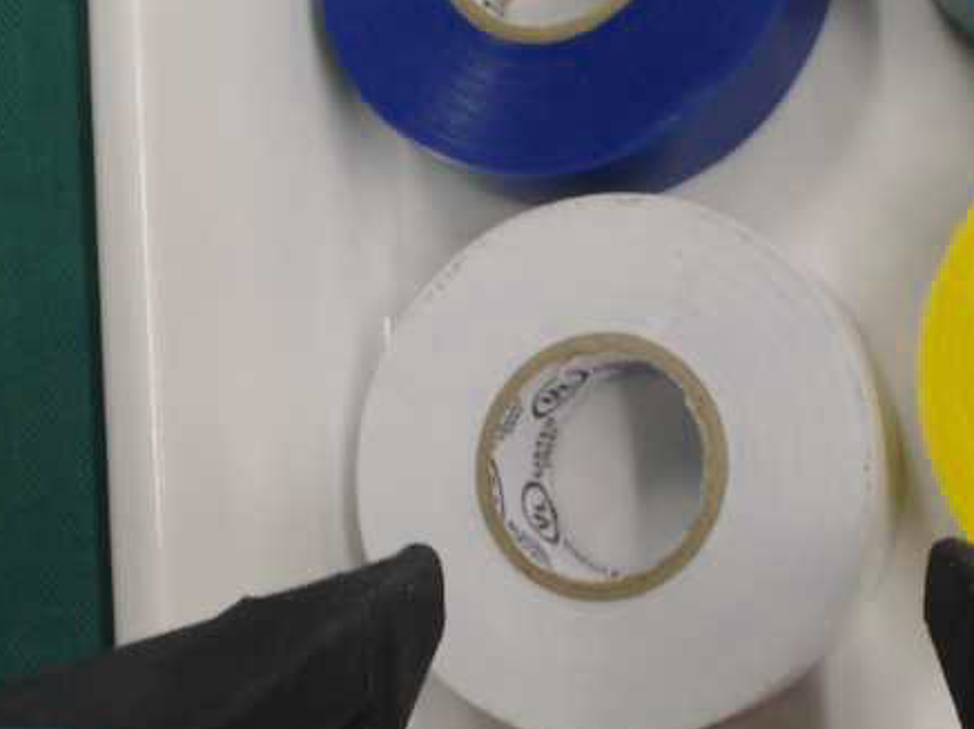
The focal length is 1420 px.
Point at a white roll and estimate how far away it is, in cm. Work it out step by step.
Pixel: (654, 574)
Endpoints: (488, 233), (762, 698)
Size in pixels = sqrt((762 - 488)**2 + (698 - 233)**2) = 540 px
True size ~ 7.3 cm
Distance from the camera = focal length * true size / size in pixels = 1420 * 7.3 / 540 = 19.2 cm
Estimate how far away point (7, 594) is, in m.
0.26
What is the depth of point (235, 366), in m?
0.20
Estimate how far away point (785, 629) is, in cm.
18.0
